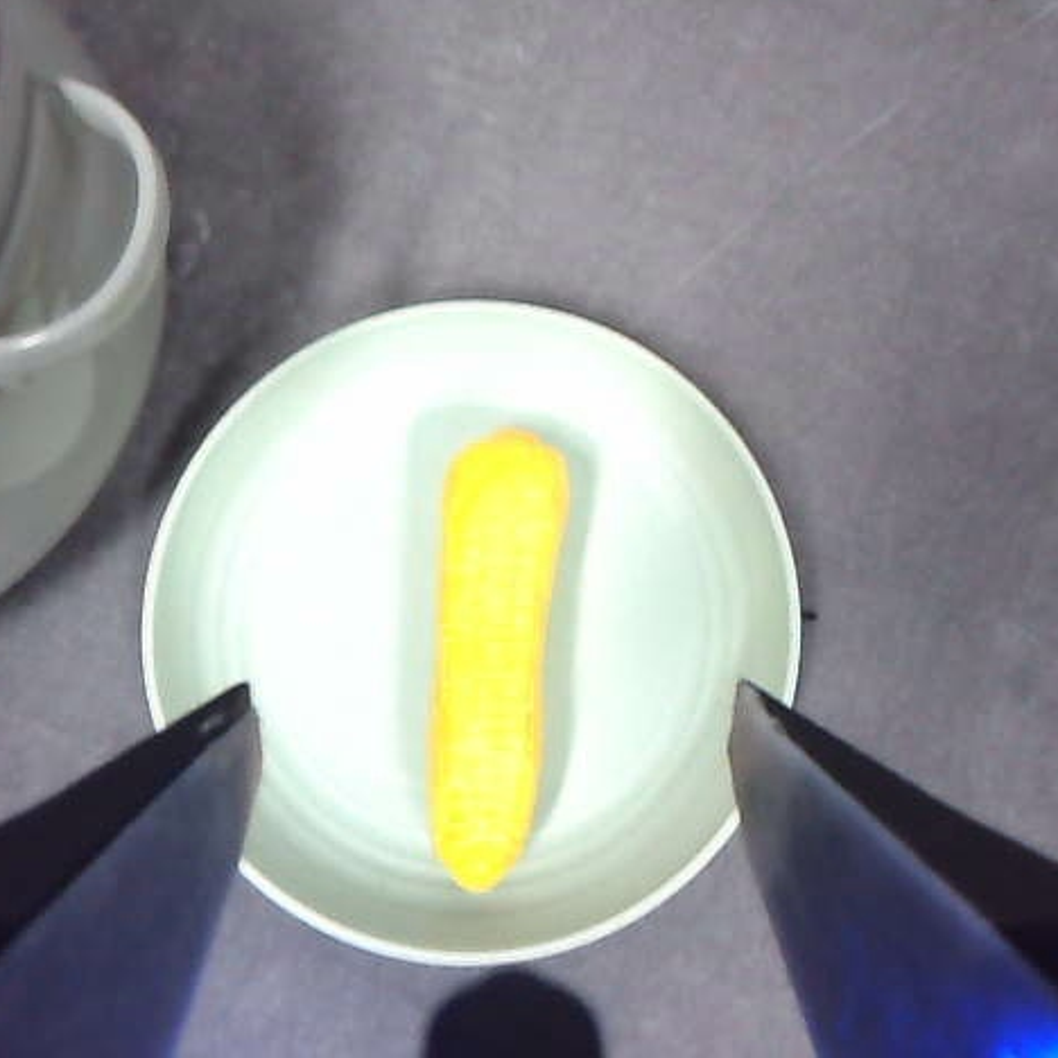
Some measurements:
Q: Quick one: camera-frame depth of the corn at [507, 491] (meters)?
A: 0.305 meters.
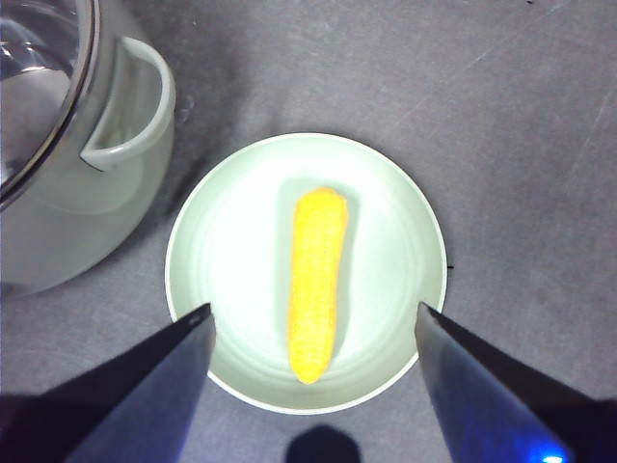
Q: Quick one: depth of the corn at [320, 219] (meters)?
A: 0.302 meters.
